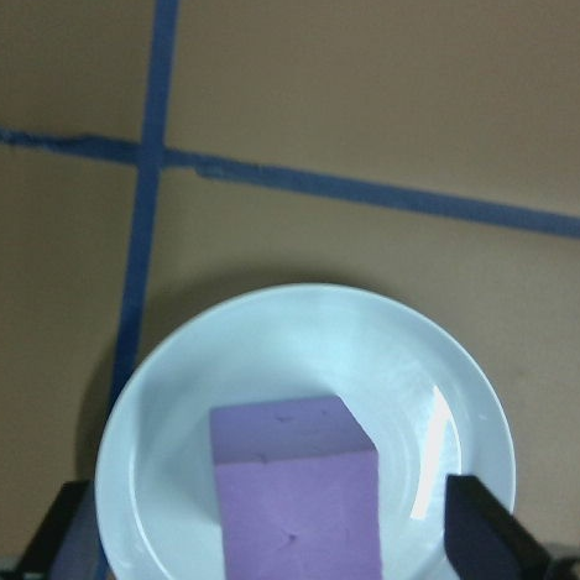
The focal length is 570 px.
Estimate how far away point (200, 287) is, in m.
0.26
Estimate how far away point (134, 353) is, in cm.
26.0
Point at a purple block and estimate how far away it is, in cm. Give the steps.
Location: (297, 461)
Opposite edges: (218, 500), (378, 485)
Apparent size = √((378 − 218)² + (500 − 485)²) = 161 px
Real size ≈ 5.9 cm
Distance from the camera = focal length × real size / apparent size = 570 × 5.9 / 161 = 20.9 cm
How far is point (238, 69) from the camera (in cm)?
24.8
